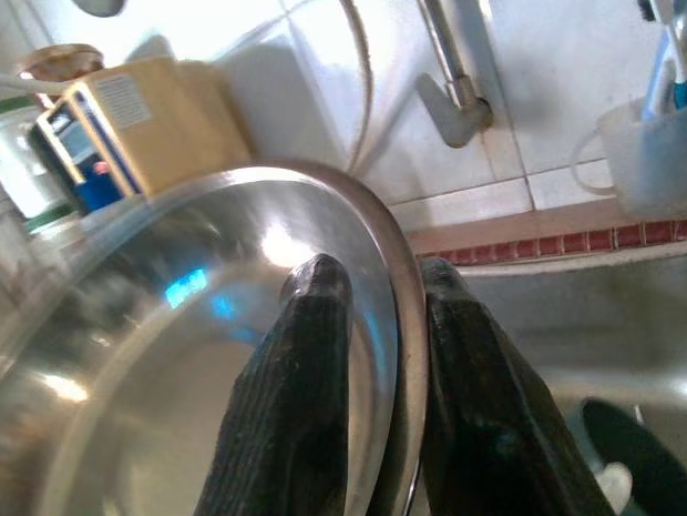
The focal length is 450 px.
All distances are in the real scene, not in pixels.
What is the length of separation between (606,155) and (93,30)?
0.695m

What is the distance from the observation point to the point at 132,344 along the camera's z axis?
6.94 inches

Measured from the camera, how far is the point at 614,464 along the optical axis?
0.706ft

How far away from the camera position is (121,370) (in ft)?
0.568

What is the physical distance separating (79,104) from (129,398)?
0.384m

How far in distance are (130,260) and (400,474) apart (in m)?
0.141

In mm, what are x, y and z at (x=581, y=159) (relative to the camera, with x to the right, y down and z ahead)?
(215, -89, 399)

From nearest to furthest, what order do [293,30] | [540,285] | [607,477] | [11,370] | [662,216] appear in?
[11,370] → [607,477] → [662,216] → [540,285] → [293,30]

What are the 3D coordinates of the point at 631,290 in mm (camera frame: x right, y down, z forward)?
(220, 25, 339)

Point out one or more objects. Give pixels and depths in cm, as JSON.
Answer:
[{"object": "bowl", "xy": [178, 370], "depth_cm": 17.0}]

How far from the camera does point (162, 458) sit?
153 millimetres

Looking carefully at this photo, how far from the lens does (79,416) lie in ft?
0.541

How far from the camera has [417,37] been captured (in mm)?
418

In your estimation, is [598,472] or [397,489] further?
[598,472]

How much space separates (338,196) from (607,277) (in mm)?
306

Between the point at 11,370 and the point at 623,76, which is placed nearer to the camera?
the point at 11,370

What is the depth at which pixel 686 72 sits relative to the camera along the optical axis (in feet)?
0.916

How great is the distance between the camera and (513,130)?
1.369 ft
